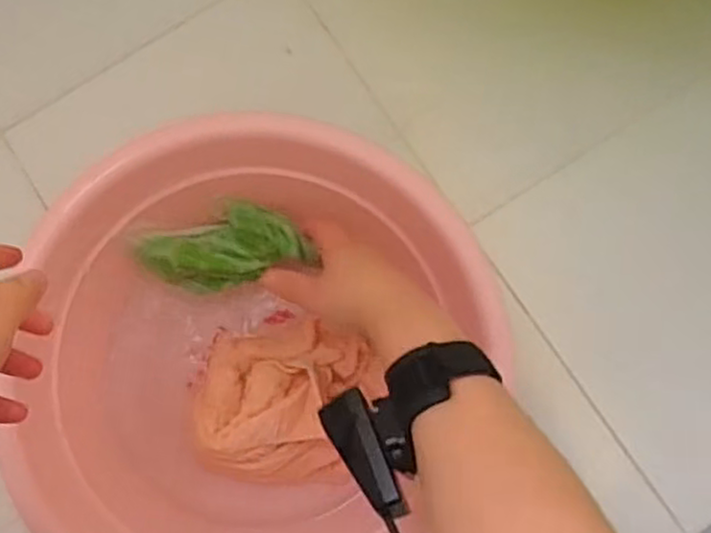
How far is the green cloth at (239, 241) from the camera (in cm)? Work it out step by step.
Opposite edges: (143, 266), (301, 228)
Actual size: about 13.2 cm
Size in pixels = sqrt((301 - 143)^2 + (266 - 228)^2) = 163 px
Focal length: about 700 px
Depth = focal length * actual size / size in pixels = 700 * 13.2 / 163 = 56.7 cm
